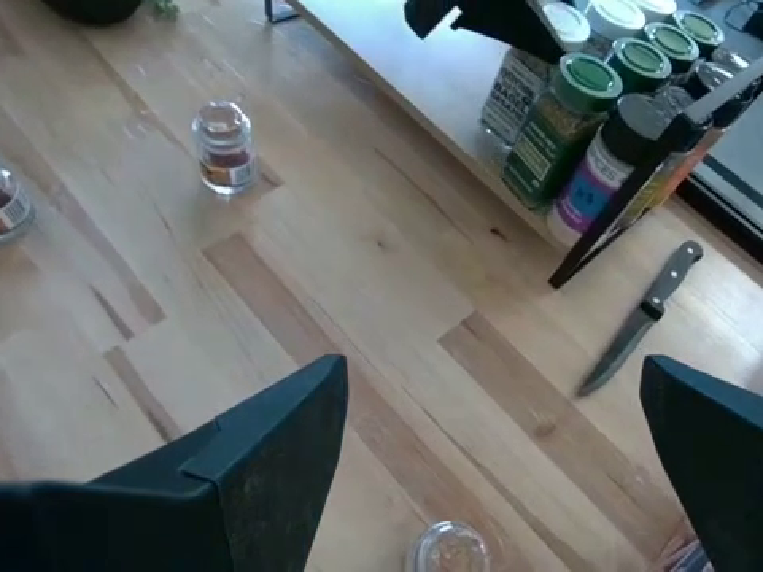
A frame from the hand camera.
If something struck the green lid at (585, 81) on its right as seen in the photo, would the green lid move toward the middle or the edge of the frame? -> the middle
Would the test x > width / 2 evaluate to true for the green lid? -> yes
